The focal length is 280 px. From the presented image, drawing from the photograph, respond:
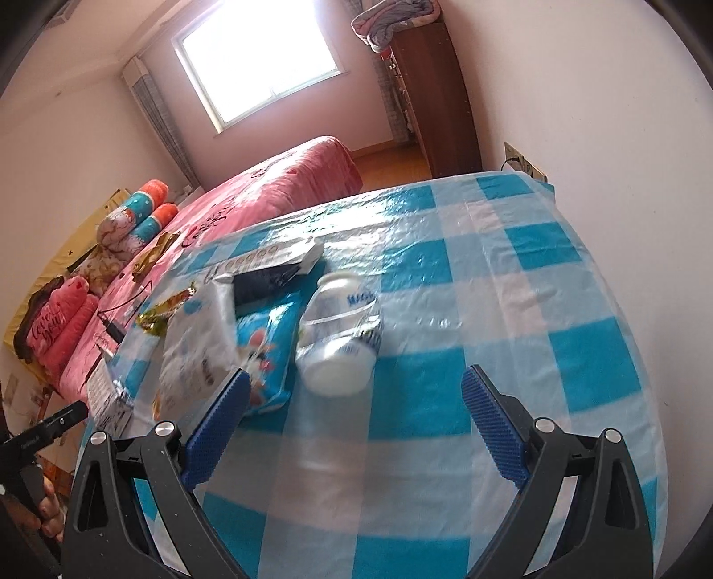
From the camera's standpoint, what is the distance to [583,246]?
17.2 cm

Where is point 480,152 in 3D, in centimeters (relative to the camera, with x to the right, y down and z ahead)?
(67.2, -78.5, 127.0)

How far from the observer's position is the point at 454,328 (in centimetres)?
16.9

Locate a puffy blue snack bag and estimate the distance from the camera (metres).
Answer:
[265, 347], 0.171 metres

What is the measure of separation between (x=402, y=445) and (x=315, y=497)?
2.29 inches

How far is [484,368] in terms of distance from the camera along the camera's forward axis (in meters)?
0.14

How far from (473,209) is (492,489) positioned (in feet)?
0.79

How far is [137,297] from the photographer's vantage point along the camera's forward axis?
0.79 metres

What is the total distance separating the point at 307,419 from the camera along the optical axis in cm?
15.8

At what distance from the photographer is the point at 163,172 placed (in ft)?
7.53

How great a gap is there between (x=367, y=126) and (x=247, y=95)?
4.240ft

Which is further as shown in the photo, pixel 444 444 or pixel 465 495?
pixel 444 444

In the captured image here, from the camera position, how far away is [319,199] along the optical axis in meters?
1.13

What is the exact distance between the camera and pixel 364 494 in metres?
0.12

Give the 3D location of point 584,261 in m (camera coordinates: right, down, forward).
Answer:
(0.178, -0.026, 0.161)

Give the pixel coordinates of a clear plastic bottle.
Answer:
(341,338)

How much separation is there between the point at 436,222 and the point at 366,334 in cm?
15.1

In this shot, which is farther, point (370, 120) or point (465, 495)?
point (370, 120)

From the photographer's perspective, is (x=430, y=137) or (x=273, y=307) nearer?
(x=273, y=307)

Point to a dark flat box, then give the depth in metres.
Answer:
(267, 271), 0.239 metres
